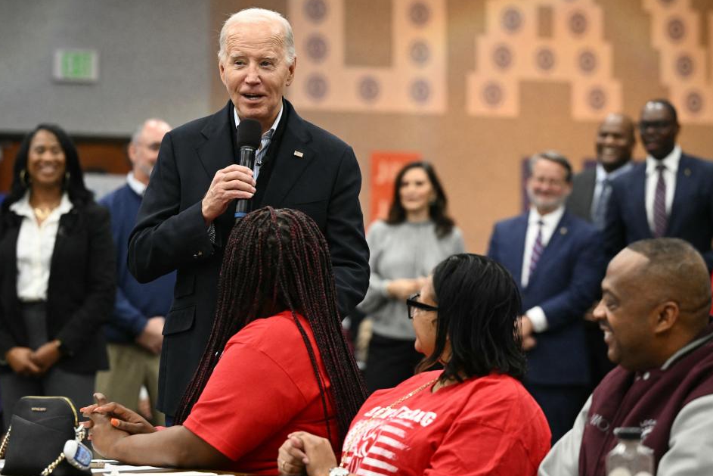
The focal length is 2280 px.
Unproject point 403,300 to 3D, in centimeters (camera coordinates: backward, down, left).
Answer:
(-1018, 28, -21)

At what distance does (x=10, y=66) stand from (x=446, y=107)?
10.5 ft

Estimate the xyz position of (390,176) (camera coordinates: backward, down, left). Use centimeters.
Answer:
(-1517, -41, -23)

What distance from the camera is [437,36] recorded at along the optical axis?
605 inches

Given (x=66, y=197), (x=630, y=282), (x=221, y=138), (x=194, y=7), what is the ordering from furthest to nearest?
1. (x=194, y=7)
2. (x=66, y=197)
3. (x=221, y=138)
4. (x=630, y=282)

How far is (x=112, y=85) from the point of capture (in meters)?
14.1

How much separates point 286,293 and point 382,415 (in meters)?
0.33

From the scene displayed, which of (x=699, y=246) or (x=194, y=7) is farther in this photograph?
(x=194, y=7)

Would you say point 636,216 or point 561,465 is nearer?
point 561,465

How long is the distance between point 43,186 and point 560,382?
2.32 metres

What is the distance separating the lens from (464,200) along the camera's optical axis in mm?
15514

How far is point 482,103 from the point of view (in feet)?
51.2

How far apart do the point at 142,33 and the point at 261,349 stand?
9.96m

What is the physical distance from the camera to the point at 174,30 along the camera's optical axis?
14.3m

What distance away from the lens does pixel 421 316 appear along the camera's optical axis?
4.54m

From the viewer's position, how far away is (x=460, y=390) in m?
4.34

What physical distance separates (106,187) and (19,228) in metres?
5.47

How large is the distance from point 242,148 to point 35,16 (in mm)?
8868

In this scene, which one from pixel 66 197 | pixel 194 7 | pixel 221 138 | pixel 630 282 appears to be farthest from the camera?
pixel 194 7

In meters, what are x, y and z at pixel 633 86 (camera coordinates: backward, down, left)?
(-16.18, -1.07, -1.97)

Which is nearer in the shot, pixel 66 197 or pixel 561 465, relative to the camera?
pixel 561 465

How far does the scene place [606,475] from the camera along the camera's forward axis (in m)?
3.78

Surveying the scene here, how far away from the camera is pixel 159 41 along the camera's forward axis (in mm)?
14217
